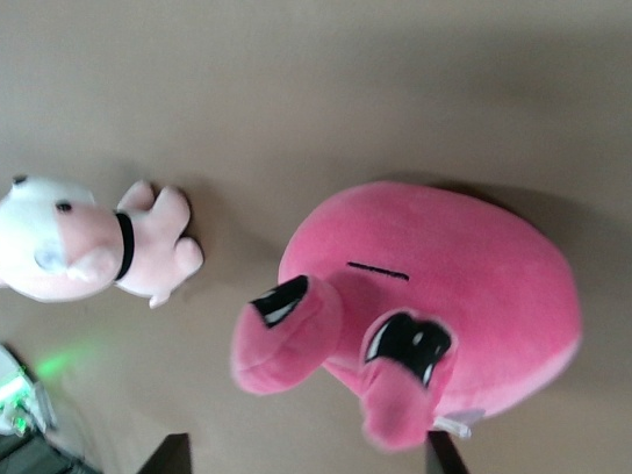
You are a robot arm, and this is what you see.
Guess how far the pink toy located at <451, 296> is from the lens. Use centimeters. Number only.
20.7
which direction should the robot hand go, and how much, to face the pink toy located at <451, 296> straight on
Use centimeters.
6.3 to the right, 4.7 up
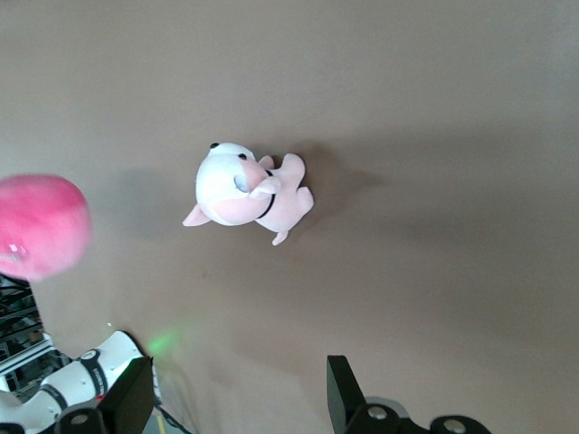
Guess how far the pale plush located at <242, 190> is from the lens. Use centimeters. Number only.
49.9
